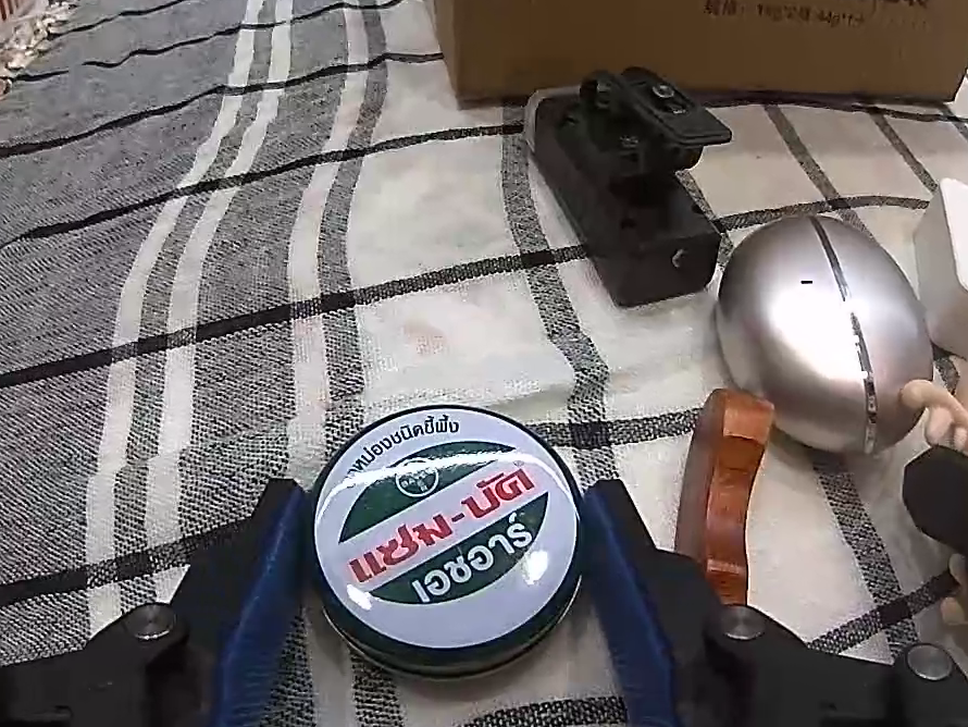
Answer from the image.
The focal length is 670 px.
1. Tell me if the round tin would slide into a 0.02 m opening without touching the sides. Answer yes or no.
no
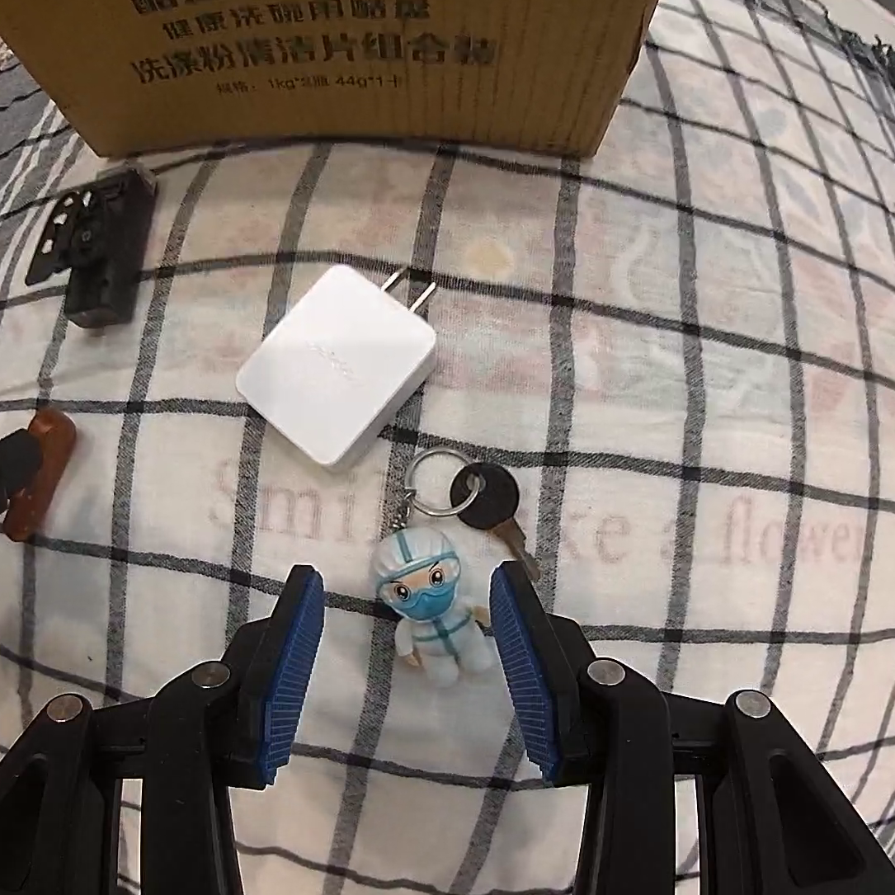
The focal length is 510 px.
2. Tell me if the white charger would slide into a 0.04 m opening without touching the sides. Answer yes or no.
no
